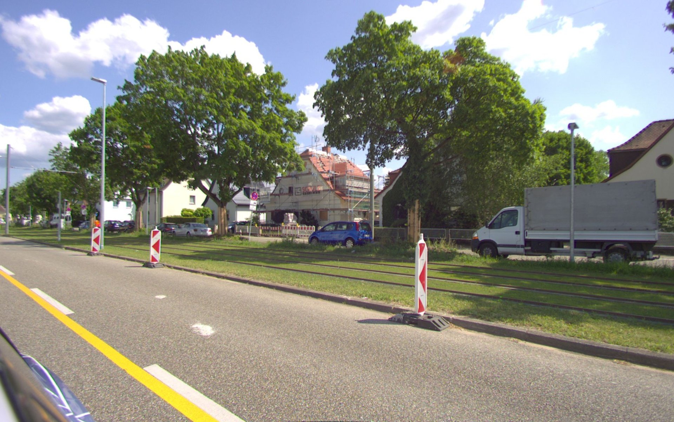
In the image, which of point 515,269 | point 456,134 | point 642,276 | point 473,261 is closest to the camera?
point 642,276

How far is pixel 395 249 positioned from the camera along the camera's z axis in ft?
53.4

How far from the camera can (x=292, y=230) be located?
32.8 m

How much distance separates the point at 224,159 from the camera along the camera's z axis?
80.3 feet

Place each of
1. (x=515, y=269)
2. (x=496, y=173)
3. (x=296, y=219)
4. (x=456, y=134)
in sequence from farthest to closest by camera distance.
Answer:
(x=296, y=219) → (x=496, y=173) → (x=456, y=134) → (x=515, y=269)

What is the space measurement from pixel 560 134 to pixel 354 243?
32.9 meters

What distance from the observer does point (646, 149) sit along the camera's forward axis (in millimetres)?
22568

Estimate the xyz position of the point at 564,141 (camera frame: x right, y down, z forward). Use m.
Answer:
(25.38, -7.29, 38.24)

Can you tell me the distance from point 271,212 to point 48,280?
3469cm

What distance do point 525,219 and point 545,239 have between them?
0.98m

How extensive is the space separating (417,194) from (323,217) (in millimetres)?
23319

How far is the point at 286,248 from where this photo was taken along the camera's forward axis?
1955 centimetres

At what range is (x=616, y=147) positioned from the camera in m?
23.9

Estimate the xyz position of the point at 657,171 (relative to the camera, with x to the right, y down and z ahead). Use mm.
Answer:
(19623, -2235, 21084)

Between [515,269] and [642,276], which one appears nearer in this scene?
[642,276]

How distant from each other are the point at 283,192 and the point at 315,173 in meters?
5.73

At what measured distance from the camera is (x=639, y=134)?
78.8 feet

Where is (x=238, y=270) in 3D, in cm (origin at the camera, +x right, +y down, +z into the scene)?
(-276, 175, 1035)

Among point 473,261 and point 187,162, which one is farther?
point 187,162

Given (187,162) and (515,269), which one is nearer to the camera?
(515,269)

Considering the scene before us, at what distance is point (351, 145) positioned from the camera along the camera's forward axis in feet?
63.4

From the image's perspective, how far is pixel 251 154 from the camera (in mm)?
25649

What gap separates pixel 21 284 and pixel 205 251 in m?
10.1
